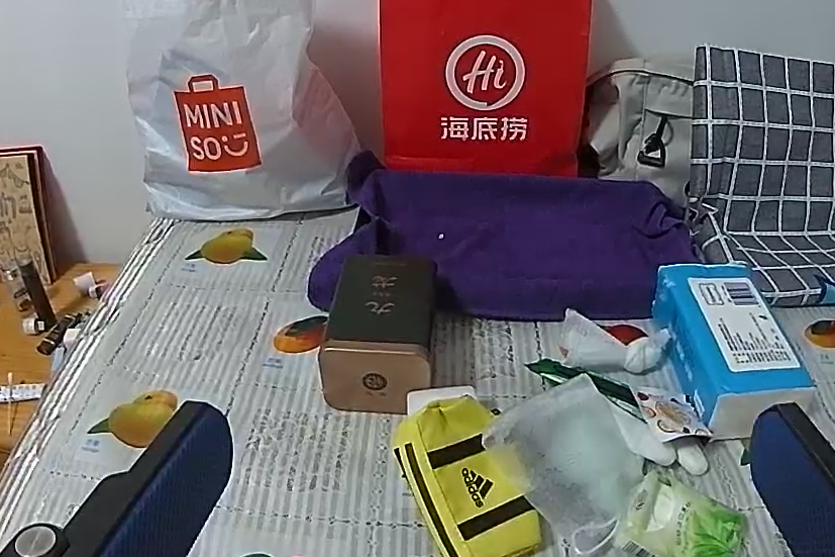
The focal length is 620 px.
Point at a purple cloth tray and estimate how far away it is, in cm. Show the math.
Position in the image: (504, 237)
Edges: (351, 230), (696, 251)
Span in the image = √((696 - 351)² + (251 - 230)²) = 346 px
Real span ≈ 34.2 cm
Depth = focal length × real span / span in the image = 620 × 34.2 / 346 = 61.3 cm
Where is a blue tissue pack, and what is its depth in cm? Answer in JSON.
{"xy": [731, 348], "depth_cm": 44.2}
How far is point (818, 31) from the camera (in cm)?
77.5
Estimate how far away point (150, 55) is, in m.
0.546
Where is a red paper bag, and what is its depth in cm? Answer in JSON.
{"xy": [486, 65], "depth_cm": 65.2}
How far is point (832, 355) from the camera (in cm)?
51.9
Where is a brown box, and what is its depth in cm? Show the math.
Position in the image: (378, 338)
Edges: (325, 331), (431, 336)
Span in the image = √((431 - 325)² + (336 - 331)²) = 106 px
Real span ≈ 7.7 cm
Depth = focal length × real span / span in the image = 620 × 7.7 / 106 = 45.0 cm
